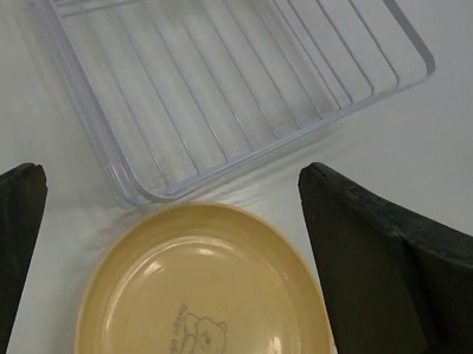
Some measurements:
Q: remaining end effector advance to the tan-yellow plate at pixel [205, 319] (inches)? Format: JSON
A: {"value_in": 0.9}
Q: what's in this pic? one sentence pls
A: A round tan-yellow dish and a clear ribbed tray sit on a pale surface, with dark gripper fingers at the left and right edges.
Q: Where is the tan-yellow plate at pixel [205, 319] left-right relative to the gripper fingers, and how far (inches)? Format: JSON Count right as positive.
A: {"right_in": 0.7}
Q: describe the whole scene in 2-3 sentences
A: The camera looks down at a pale, plain surface with a clear plastic tray with parallel ribs at the top. A shallow tan-yellow round dish with a faint bear drawing on it is at the bottom, partly cut off by the frame. Dark gripper fingers show at both sides.
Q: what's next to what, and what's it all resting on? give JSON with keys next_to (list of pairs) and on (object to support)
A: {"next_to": [["yellow round dish", "clear ribbed tray"]], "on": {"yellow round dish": "pale surface", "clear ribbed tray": "pale surface"}}
